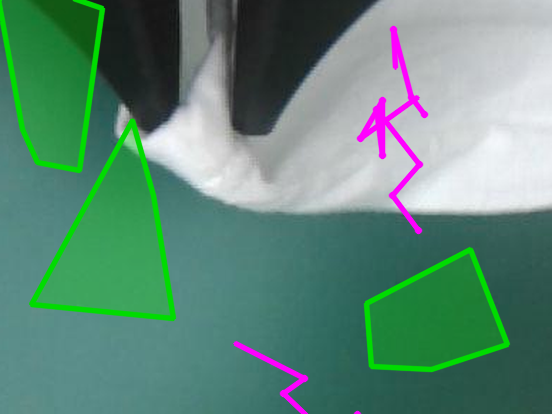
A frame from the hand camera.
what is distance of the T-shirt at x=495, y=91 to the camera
17.6 centimeters.
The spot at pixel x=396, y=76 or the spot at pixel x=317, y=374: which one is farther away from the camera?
The spot at pixel x=317, y=374.
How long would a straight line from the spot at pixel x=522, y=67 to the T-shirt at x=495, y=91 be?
0.9 centimeters.
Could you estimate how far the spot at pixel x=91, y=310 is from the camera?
18.1 centimeters.
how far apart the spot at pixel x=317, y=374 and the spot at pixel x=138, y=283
5.6 centimeters.
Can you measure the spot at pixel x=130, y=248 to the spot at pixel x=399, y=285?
7.4 centimeters.
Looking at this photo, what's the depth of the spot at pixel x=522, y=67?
17.8 centimeters.
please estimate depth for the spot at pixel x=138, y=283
18.2 centimeters.
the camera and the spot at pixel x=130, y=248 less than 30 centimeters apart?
Yes.
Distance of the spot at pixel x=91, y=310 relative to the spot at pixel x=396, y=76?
9.6 centimeters.
